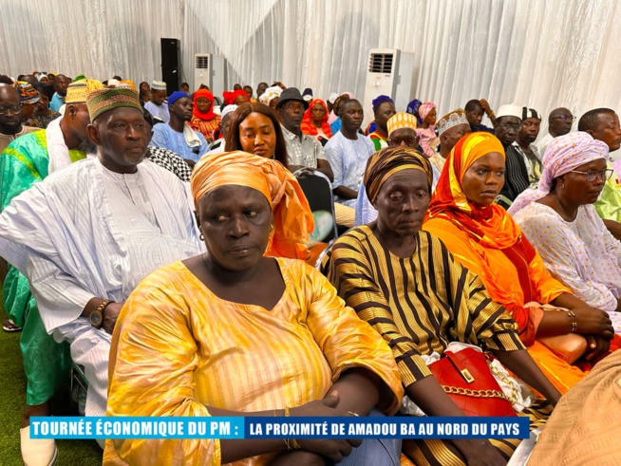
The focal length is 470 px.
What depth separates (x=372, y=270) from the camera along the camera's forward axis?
1699 millimetres

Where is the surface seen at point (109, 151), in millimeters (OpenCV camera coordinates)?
(-911, -370, 2115)

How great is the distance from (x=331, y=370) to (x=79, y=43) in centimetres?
1422

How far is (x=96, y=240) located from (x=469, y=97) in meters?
6.81

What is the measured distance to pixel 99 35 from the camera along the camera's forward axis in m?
12.8

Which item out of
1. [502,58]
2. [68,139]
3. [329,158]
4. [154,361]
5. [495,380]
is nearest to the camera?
[154,361]

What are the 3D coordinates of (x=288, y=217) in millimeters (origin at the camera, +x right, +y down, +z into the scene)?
(-81, -55, 1698)

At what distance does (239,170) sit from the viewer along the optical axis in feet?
4.33

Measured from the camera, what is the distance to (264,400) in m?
1.21

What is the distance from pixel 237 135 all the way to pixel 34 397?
1759 mm

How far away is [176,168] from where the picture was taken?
10.6ft

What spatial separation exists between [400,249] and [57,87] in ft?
30.4

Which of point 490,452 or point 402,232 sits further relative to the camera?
point 402,232

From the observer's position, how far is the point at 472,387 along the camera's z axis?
5.01ft

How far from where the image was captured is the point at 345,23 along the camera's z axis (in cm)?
915

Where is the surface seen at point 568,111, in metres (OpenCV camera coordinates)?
(3.05, -1.44, 5.51)

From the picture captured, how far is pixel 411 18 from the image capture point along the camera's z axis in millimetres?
8070

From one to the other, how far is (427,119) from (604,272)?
190 inches

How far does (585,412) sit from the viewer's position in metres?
1.10

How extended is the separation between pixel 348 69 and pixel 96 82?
7494 millimetres

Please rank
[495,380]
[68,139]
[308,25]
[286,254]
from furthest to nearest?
[308,25]
[68,139]
[286,254]
[495,380]

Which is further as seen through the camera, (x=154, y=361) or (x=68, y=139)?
(x=68, y=139)
